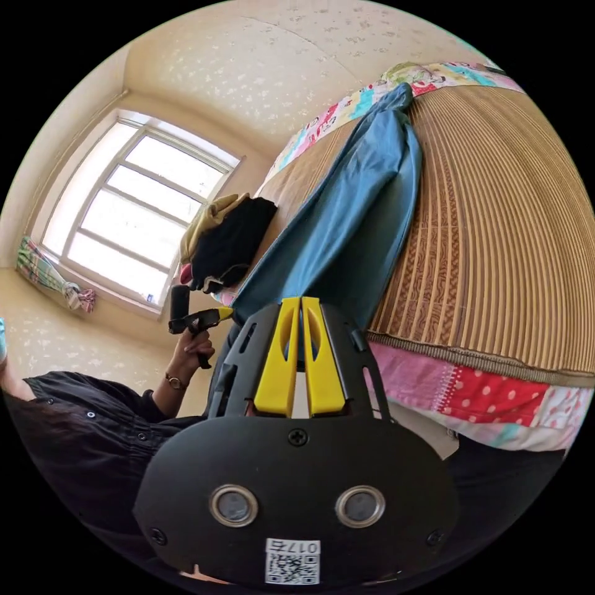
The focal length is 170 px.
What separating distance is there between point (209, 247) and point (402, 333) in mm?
643

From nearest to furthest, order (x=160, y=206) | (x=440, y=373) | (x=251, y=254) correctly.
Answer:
(x=440, y=373)
(x=251, y=254)
(x=160, y=206)

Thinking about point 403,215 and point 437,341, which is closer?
point 437,341

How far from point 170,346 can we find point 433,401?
2092mm

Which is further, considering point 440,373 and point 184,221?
point 184,221

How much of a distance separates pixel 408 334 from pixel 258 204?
68.8 cm

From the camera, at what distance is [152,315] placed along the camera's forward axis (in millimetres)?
1401

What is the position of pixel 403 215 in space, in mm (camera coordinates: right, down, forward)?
(146, -122, 197)

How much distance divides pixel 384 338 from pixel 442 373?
0.07m

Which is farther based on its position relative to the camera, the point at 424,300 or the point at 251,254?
the point at 251,254

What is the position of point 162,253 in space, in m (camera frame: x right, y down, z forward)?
(-1.403, -0.522, 1.447)

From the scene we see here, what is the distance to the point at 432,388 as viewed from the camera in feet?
0.44

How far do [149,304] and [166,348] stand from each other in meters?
0.49

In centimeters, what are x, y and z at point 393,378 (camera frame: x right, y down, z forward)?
(10.9, 8.4, 17.0)

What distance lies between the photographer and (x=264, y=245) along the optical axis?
60.9cm

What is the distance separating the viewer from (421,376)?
145 millimetres

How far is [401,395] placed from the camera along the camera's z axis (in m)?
0.16

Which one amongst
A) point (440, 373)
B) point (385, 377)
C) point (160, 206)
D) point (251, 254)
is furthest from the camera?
point (160, 206)

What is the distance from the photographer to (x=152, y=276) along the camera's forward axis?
4.658 ft

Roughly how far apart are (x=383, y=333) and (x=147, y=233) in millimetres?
2145

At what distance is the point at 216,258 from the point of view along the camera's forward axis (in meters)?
0.59

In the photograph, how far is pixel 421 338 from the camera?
0.493 feet

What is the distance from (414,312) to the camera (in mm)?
163
